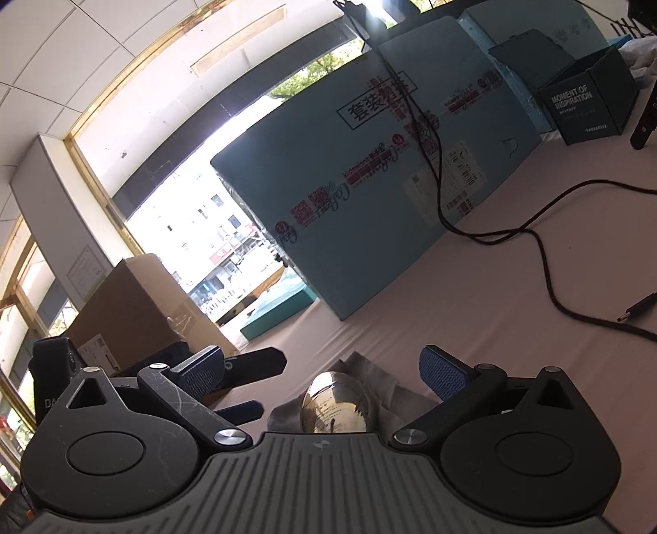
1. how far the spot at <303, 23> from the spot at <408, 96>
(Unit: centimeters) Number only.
375.3
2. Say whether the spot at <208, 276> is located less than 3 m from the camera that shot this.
no
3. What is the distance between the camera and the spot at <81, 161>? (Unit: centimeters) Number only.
181.2
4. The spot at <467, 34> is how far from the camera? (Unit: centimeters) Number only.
36.3
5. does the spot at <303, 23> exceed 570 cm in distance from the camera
no
